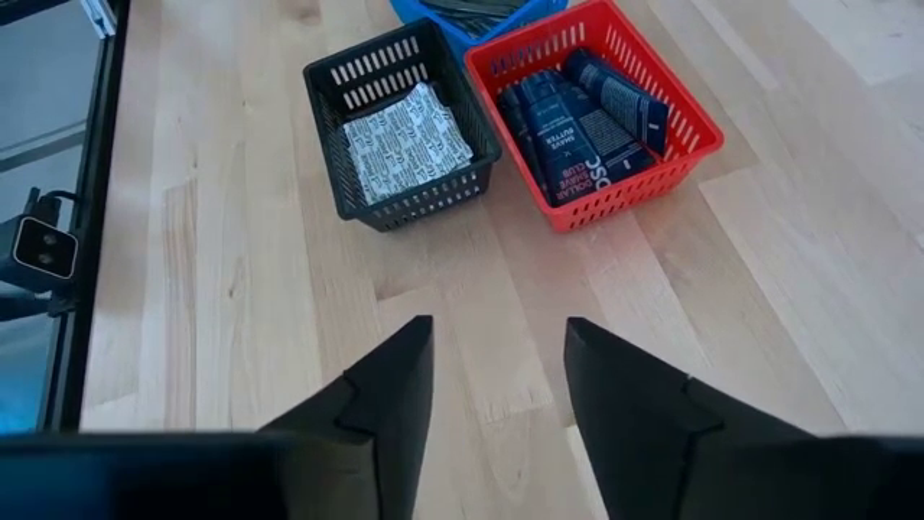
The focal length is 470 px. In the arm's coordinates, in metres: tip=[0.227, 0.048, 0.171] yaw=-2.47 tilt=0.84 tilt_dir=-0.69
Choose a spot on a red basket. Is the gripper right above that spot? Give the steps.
Red basket: pixel (607, 117)
Where the gripper would land: (547, 429)
Gap right in the image ≈ 0.060 m
Gap up in the image ≈ 0.207 m
Image right, in the arm's axes = (cos(yaw), sin(yaw)) = (cos(-2.47), sin(-2.47)) = (-0.783, -0.622)
Image up, in the arm's axes = (-sin(yaw), cos(yaw)) = (0.622, -0.783)
Move = gap right · image right + gap up · image up = 0.060 · (-0.783, -0.622) + 0.207 · (0.622, -0.783) = (0.082, -0.199) m
Target = tip + move = (0.227, 0.048) + (0.082, -0.199) = (0.309, -0.151) m
Distance to move = √(0.082² + (-0.199)²) = 0.215 m
Lined up (within 0.02 m)? 0.215 ≥ 0.02, so no
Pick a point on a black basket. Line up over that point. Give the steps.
Black basket: pixel (397, 130)
Where the gripper would land: (547, 429)
Gap right in the image ≈ -0.100 m
Gap up in the image ≈ 0.225 m
Image right, in the arm's axes = (cos(yaw), sin(yaw)) = (cos(-2.47), sin(-2.47)) = (-0.783, -0.622)
Image up, in the arm's axes = (-sin(yaw), cos(yaw)) = (0.622, -0.783)
Move = gap right · image right + gap up · image up = -0.100 · (-0.783, -0.622) + 0.225 · (0.622, -0.783) = (0.218, -0.114) m
Target = tip + move = (0.227, 0.048) + (0.218, -0.114) = (0.445, -0.066) m
Distance to move = √(0.218² + (-0.114)²) = 0.246 m
Lined up before the move (within 0.02 m)? 0.246 ≥ 0.02, so no
